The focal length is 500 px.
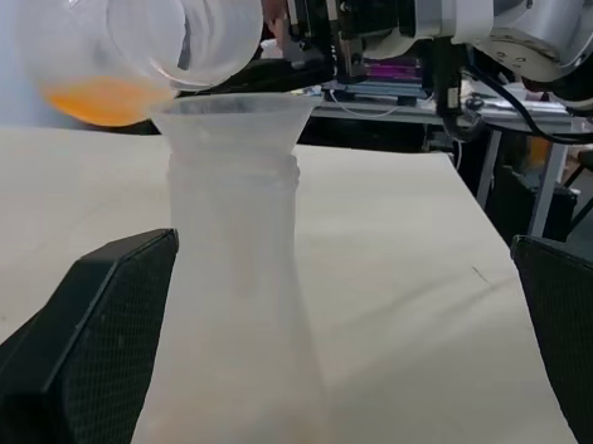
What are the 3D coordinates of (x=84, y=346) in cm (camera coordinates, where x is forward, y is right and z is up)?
(6.2, -2.6, -1.6)

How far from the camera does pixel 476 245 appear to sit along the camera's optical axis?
479mm

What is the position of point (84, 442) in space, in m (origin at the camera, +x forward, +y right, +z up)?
(0.063, -0.027, -0.028)

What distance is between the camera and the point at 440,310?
36.3 cm

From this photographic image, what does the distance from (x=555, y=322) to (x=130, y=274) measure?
0.071 m

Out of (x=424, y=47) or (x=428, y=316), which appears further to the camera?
(x=428, y=316)

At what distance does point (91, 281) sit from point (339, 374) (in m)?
0.231

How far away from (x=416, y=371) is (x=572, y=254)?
228mm

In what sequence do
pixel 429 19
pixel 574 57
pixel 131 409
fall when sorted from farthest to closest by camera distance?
pixel 574 57 > pixel 429 19 > pixel 131 409

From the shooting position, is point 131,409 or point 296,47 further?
point 296,47

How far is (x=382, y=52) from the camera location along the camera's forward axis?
0.228 metres

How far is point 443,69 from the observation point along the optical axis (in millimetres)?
257

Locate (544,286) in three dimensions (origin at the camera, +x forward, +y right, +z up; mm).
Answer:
(89, 45, -12)

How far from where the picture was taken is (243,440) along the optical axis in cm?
23.4

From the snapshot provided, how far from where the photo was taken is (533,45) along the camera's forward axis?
0.880ft

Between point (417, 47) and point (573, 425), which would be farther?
point (417, 47)

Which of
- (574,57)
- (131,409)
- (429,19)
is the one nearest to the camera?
(131,409)

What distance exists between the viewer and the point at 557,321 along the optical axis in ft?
0.274

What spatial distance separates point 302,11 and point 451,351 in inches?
8.86

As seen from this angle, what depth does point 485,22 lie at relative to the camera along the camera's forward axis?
0.682 ft

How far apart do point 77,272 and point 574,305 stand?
0.255ft

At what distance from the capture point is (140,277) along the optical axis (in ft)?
0.261
